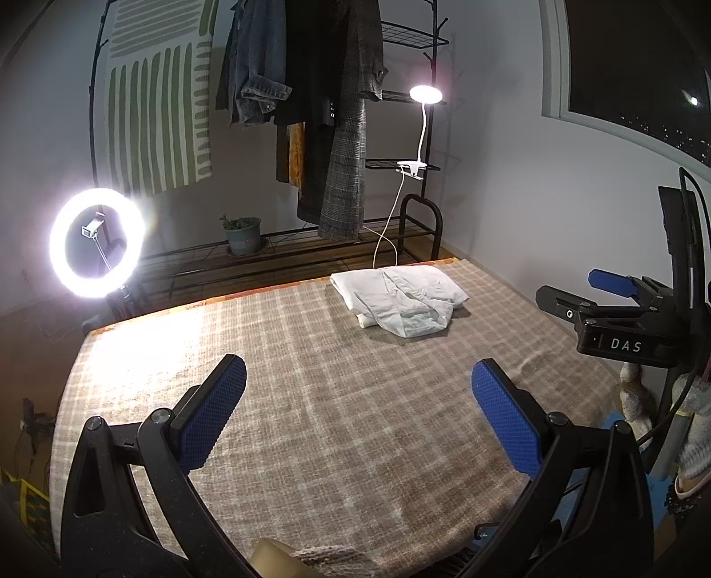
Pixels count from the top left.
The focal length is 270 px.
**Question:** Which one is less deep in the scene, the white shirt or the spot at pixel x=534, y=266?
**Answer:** the white shirt

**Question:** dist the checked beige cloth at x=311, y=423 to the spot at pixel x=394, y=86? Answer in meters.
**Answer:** 1.582m

